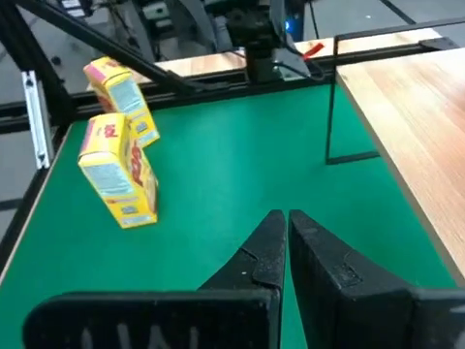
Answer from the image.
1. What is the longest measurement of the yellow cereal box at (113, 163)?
13.4 centimetres.
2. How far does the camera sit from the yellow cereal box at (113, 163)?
31.3 centimetres.
